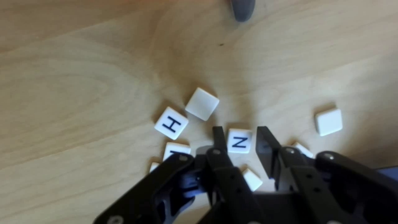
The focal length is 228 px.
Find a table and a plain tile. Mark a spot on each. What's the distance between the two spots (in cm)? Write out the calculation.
Table: at (78, 93), depth ≈ 15.5 cm
Plain tile: at (202, 104), depth ≈ 16.1 cm
Offset in the image plane ≈ 8.5 cm
Depth offset = 16.1 - 15.5 = 0.6 cm
Total distance = sqrt(offset in the image plane^2 + depth offset^2) = sqrt(8.5^2 + 0.6^2) = 8.5 cm
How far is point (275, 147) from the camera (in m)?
0.135
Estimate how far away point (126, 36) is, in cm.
14.5
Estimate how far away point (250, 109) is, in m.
0.171
